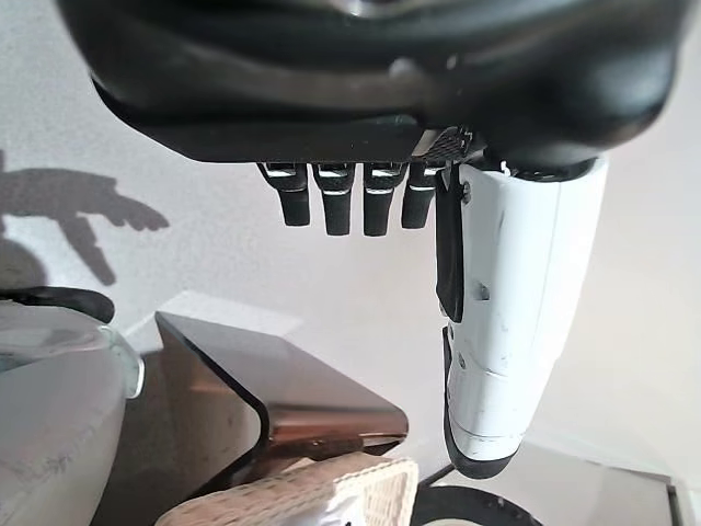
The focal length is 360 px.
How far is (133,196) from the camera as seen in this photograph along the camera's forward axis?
0.510m

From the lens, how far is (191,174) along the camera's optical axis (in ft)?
1.843

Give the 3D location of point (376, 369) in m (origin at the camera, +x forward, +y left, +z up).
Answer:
(0.914, -0.049, -0.292)

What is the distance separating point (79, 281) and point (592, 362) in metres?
1.684

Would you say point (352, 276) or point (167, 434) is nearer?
point (167, 434)

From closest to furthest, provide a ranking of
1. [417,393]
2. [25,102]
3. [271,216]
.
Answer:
1. [25,102]
2. [271,216]
3. [417,393]

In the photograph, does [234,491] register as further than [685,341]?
No

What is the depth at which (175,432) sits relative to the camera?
55.7cm

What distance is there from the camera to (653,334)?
1.306 meters

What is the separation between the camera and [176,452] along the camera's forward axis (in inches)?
22.32

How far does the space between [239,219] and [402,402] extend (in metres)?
0.697

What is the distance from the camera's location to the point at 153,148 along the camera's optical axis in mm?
525

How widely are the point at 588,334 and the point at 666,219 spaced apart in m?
0.514

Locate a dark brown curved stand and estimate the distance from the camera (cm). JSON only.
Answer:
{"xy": [274, 399], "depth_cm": 34.7}

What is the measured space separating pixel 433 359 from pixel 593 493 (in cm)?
62.7

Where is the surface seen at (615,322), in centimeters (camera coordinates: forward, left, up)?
(138.3, -101.0, -26.0)

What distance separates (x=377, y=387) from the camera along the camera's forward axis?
92.2 centimetres

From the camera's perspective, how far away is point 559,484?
1.115m
